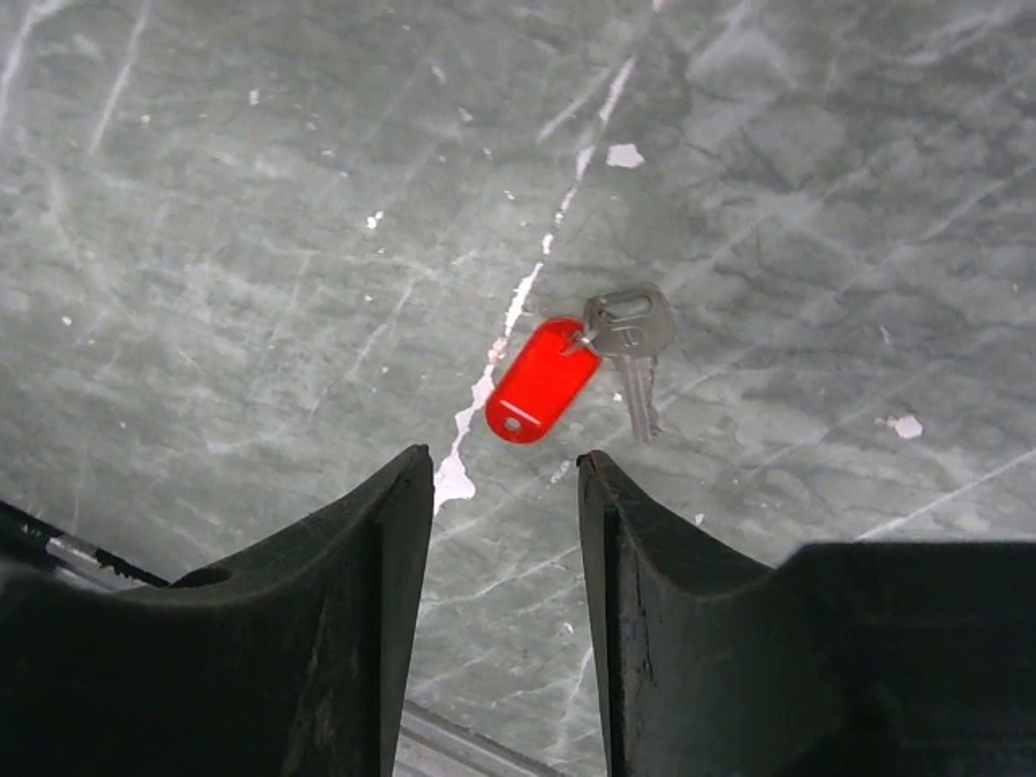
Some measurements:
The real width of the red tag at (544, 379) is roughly 0.02 meters.
